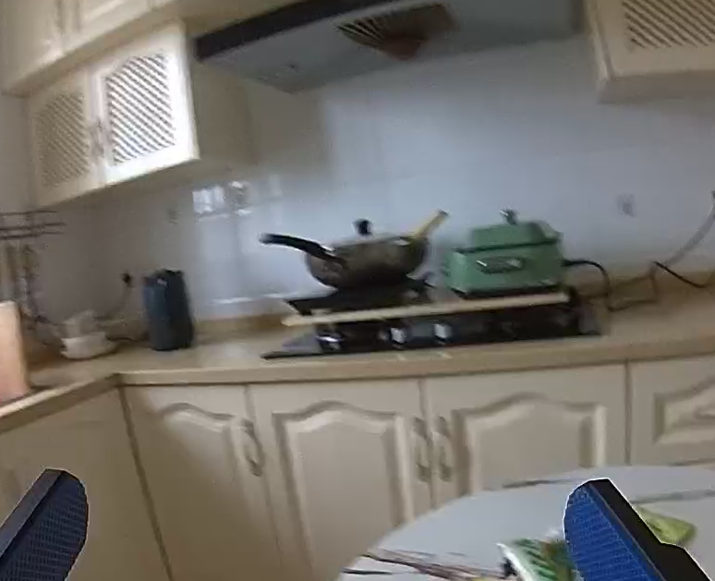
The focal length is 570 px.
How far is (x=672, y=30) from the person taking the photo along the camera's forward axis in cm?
111.7

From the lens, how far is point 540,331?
1113 millimetres

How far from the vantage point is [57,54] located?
163.6 centimetres

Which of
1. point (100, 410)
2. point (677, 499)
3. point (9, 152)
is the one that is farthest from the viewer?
point (9, 152)

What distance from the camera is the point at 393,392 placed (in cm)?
119.5

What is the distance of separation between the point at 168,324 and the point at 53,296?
57.9cm

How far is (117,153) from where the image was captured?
5.582 feet

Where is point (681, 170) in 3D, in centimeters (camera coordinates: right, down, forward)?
(92.6, -34.8, 142.9)

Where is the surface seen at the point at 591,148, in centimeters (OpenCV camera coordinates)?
(67.2, -40.9, 151.6)

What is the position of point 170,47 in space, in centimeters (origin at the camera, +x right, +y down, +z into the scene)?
(-56.8, -75.8, 159.9)

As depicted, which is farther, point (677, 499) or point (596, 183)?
point (596, 183)

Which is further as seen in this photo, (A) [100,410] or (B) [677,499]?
(A) [100,410]

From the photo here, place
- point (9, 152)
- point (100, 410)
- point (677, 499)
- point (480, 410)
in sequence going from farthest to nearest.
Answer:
point (9, 152) > point (100, 410) > point (480, 410) > point (677, 499)

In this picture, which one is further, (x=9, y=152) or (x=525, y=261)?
(x=9, y=152)

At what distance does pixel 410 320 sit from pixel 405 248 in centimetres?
20.3

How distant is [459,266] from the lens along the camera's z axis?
1.230 metres

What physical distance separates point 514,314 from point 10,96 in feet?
6.059

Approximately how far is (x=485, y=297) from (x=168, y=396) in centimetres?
83.5

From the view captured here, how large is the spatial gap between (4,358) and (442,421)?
42.94 inches

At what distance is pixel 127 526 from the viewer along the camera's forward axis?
4.512 feet

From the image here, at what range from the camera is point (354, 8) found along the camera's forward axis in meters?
1.246

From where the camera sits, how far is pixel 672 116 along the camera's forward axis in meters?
1.424

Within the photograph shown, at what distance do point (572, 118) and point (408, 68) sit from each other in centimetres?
51.8
